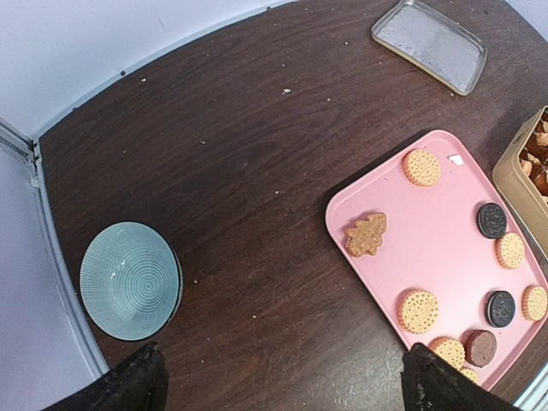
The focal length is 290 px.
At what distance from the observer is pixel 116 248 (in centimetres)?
25.4

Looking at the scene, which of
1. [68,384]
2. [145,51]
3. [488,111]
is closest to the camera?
[68,384]

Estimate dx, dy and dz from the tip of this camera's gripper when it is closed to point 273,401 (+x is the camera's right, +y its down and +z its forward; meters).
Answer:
(-0.010, 0.141, 0.165)

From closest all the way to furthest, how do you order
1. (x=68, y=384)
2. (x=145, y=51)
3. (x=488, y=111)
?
1. (x=68, y=384)
2. (x=488, y=111)
3. (x=145, y=51)

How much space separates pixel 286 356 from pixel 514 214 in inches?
13.77

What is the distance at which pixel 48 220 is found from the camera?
0.309 meters

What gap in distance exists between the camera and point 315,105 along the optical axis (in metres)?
0.347

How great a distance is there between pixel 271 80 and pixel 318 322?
30.5 centimetres

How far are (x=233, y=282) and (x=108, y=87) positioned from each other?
1.154 feet

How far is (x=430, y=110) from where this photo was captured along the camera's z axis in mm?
350

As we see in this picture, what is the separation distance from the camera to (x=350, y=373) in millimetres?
265

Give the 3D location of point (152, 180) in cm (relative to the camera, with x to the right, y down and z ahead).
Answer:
(-15.4, -4.1, 32.1)

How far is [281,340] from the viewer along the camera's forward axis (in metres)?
0.275

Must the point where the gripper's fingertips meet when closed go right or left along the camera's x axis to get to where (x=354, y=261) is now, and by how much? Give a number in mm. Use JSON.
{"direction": "right", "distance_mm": 75}

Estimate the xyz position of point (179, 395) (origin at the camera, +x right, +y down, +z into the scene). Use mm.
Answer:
(-111, 195, 257)

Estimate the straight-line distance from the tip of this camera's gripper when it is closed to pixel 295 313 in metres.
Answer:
0.196

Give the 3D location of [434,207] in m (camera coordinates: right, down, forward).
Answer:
(0.181, -0.008, 0.309)

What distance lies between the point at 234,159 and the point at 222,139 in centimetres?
3.1

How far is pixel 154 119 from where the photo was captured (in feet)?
1.127

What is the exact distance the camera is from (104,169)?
12.80 inches

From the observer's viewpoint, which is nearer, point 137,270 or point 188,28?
point 137,270

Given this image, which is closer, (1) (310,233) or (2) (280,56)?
(1) (310,233)

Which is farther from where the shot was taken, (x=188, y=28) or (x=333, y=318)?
(x=188, y=28)

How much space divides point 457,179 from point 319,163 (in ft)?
0.592

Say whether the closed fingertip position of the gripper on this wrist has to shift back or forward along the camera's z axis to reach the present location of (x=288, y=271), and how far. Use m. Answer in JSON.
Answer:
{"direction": "forward", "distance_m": 0.201}

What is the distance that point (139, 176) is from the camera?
0.322 m

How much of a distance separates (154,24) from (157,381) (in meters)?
0.459
